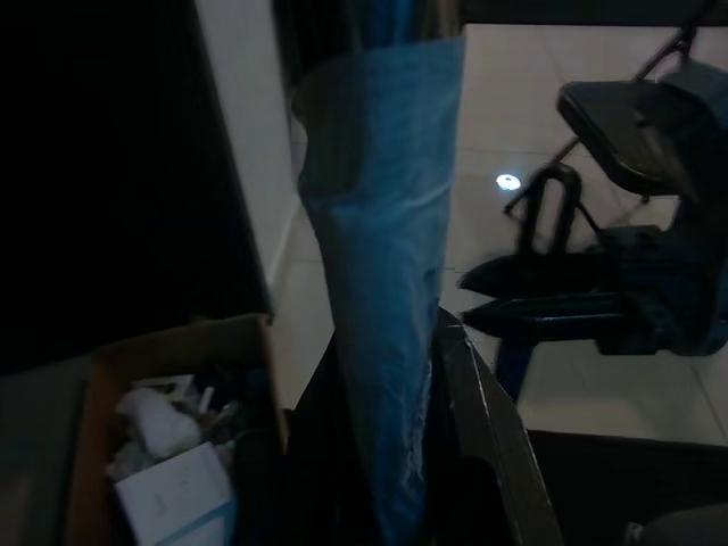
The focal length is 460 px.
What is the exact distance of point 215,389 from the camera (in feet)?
2.472

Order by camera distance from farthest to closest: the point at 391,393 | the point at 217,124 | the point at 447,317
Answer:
the point at 217,124 → the point at 447,317 → the point at 391,393

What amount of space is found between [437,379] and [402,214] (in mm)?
31

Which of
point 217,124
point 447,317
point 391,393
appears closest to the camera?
point 391,393

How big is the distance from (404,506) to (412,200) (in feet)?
0.142

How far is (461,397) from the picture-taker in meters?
0.070

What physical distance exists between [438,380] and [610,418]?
0.876 meters

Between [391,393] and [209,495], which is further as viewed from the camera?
[209,495]

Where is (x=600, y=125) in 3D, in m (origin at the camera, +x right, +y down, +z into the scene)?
(0.390, -0.252, 0.753)

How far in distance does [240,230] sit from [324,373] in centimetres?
72.7

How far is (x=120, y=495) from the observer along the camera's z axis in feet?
2.018

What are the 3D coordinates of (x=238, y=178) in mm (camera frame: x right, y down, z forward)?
(-198, -155, 711)

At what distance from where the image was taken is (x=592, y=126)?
75.4cm

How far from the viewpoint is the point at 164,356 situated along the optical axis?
766 mm

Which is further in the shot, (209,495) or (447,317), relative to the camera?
(209,495)

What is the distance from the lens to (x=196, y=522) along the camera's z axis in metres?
0.604

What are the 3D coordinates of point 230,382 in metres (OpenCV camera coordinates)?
(-0.223, 0.175, 0.755)

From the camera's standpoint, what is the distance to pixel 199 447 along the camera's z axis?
664mm

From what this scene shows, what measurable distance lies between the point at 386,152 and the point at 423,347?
25mm

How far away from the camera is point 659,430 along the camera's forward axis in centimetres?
80.0

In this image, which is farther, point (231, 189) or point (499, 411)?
point (231, 189)

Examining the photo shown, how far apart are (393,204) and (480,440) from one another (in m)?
0.036

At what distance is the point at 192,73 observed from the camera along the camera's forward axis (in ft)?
1.860
